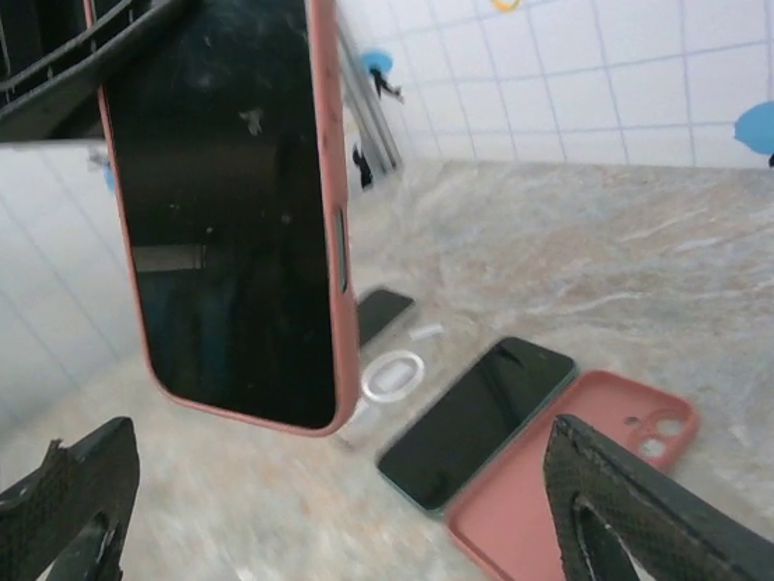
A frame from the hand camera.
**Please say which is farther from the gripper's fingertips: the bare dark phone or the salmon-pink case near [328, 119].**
bare dark phone

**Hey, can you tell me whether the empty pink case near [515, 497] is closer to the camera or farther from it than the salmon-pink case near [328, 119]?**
farther

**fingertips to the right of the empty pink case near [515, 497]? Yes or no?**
no

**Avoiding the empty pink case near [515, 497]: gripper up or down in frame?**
up

